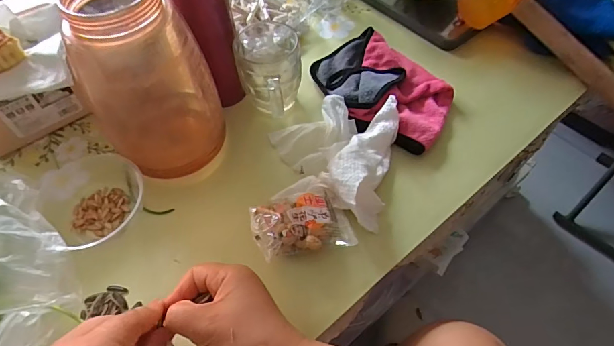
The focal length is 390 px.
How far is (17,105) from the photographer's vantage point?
458 millimetres

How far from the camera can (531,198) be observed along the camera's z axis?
148.9 centimetres

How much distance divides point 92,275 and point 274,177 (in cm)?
21.1

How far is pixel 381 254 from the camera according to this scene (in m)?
0.39

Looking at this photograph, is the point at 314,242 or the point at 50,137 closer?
the point at 314,242

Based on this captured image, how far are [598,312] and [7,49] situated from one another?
3.962 feet

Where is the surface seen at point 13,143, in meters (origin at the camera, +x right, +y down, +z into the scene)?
(-0.366, -0.036, 0.490)

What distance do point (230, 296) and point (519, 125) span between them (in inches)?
15.20

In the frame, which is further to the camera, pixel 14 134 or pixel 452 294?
pixel 452 294

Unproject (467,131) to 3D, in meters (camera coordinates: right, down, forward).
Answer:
(0.196, -0.051, 0.480)

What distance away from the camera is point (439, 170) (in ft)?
1.48

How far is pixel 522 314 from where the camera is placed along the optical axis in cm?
117.9

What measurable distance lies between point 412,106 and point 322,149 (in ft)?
0.46

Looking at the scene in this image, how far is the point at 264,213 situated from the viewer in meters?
0.41

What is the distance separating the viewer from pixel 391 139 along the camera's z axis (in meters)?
0.46

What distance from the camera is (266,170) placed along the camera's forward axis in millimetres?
467

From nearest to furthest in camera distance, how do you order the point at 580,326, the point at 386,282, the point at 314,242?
the point at 314,242, the point at 386,282, the point at 580,326

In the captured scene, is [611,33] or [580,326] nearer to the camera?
[611,33]

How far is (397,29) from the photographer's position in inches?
24.05

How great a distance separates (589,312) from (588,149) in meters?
0.46

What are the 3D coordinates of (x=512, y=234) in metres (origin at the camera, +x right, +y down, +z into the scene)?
(0.606, 0.181, 1.161)

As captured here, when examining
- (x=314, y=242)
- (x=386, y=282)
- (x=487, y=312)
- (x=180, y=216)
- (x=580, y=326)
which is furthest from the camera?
(x=487, y=312)

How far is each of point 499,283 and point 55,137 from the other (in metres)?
1.24
